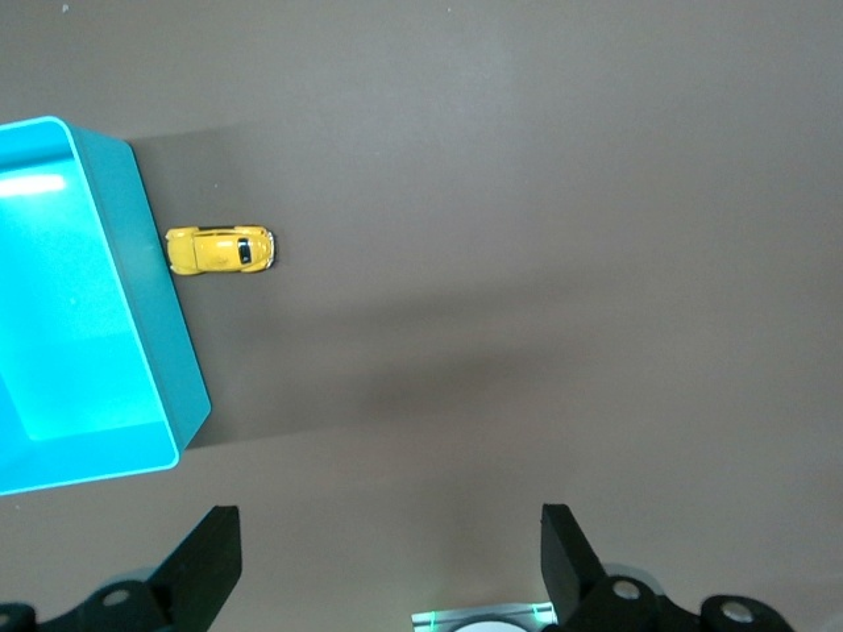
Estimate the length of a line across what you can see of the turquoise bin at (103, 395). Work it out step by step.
Physical size ≈ 32.3 cm
Edge pixels: (105, 137), (105, 478)
Size in pixels = 478 - 137 = 341 px
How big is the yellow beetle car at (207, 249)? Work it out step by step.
Physical size ≈ 10.6 cm
Edge pixels: (168, 251), (274, 248)
Size in pixels = √((274 - 168)² + (251 - 248)²) = 106 px
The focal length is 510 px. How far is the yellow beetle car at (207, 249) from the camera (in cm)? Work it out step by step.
Distance = focal length × physical size / size in pixels = 510 × 10.6 / 106 = 51.0 cm
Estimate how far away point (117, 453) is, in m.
0.530
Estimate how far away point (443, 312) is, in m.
0.547
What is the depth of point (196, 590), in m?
0.122
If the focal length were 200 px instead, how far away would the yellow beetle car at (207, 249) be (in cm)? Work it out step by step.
Distance = focal length × physical size / size in pixels = 200 × 10.6 / 106 = 20.0 cm
